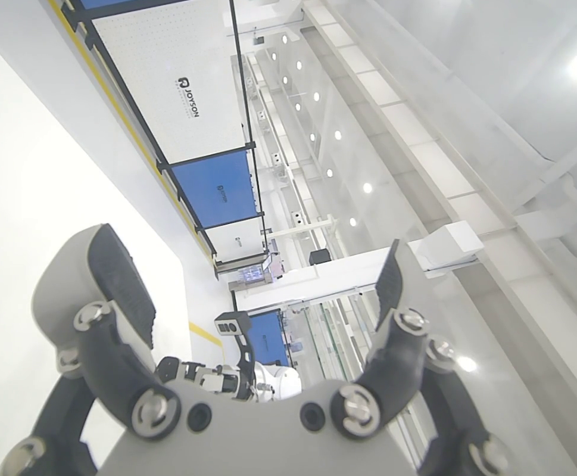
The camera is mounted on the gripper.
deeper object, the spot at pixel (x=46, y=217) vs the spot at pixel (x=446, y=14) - the spot at pixel (x=446, y=14)
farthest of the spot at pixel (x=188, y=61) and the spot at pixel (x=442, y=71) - the spot at pixel (x=442, y=71)
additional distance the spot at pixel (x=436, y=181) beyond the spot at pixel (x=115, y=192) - 2.75 metres
